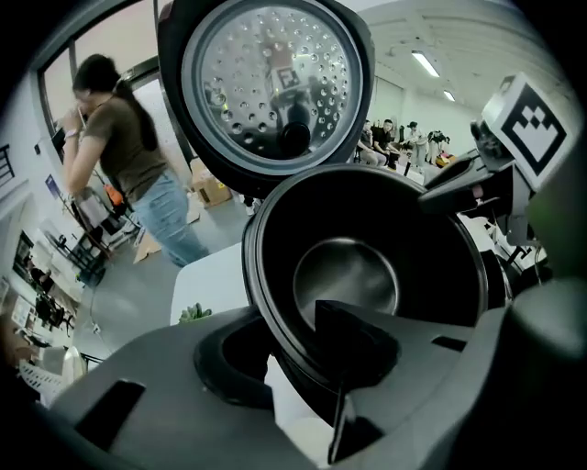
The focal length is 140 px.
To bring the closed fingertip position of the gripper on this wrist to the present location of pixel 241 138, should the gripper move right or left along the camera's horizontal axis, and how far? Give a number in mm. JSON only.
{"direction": "left", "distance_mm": 67}

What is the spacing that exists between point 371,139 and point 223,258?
11.438 feet

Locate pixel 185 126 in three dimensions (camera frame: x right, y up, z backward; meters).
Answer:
(-0.096, 0.096, -0.085)

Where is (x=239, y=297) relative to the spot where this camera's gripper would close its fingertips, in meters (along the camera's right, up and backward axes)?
(-0.134, -0.093, -0.182)

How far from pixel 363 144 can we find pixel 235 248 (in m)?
3.197

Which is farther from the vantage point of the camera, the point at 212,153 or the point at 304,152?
the point at 304,152

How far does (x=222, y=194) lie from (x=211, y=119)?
88.78 inches

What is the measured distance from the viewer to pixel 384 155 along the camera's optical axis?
2485mm

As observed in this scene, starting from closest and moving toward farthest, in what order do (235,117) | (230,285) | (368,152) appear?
1. (235,117)
2. (230,285)
3. (368,152)

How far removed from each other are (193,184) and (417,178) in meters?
2.894

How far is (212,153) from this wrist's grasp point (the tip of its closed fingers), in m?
0.161

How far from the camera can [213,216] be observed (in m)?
1.862

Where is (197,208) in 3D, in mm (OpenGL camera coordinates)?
(-1625, 436, -2031)

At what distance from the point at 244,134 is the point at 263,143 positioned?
1.05 inches

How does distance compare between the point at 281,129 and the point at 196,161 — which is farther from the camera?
the point at 196,161

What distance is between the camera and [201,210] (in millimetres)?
1998

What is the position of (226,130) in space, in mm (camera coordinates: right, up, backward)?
(-71, 108, -115)

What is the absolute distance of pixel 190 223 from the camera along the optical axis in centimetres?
180.5

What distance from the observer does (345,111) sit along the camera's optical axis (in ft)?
0.531

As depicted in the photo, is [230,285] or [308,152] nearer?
[308,152]

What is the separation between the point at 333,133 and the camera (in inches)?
7.26

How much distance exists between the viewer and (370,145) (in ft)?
7.995

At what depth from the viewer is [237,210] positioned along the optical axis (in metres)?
1.892

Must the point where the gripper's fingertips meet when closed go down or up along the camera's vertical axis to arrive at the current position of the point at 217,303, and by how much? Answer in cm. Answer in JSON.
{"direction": "down", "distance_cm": 10.8}

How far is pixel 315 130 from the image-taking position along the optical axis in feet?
0.563

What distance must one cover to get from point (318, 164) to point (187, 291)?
1.432ft

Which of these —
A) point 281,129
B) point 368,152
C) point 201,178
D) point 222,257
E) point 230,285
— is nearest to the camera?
point 281,129
